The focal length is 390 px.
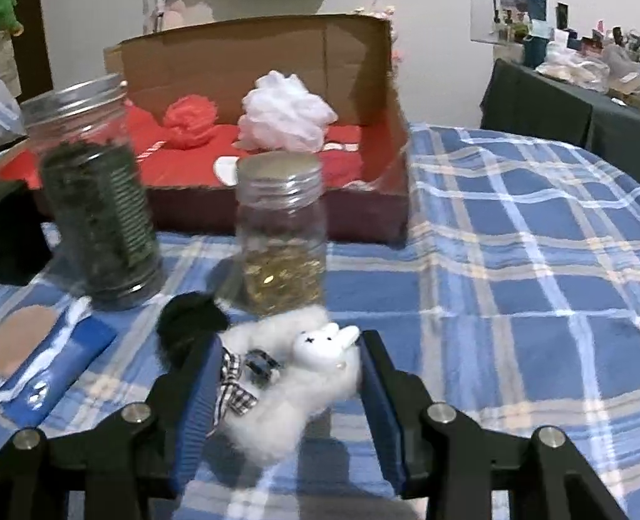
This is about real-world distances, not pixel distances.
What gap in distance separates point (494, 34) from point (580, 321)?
1.28 m

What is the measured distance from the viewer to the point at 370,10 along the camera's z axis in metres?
1.07

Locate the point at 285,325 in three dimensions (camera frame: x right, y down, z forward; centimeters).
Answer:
(-1.1, 2.1, 12.2)

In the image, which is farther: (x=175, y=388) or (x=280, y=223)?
(x=280, y=223)

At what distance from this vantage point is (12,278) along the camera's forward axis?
208mm

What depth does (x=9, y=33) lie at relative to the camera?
0.92 metres

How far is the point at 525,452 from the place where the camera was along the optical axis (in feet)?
0.23

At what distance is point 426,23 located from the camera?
1075 millimetres

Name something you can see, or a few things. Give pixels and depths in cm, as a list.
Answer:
- black pompom (192, 317): 16.3 cm
- open cardboard box (255, 59): 41.6 cm
- fluffy white bunny plush (304, 384): 10.3 cm

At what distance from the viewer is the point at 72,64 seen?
48.96 inches

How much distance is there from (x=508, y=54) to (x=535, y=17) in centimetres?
19.8

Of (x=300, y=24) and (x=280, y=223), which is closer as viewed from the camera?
(x=280, y=223)

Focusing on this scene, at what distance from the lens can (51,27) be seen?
1.14 meters

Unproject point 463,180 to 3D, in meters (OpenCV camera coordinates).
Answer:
(0.132, -0.072, 0.331)

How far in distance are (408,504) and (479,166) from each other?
0.32 m

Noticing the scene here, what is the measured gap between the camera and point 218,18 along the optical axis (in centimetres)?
112.5

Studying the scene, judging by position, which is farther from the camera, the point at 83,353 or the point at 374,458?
the point at 83,353

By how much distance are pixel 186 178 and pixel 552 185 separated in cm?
34.9
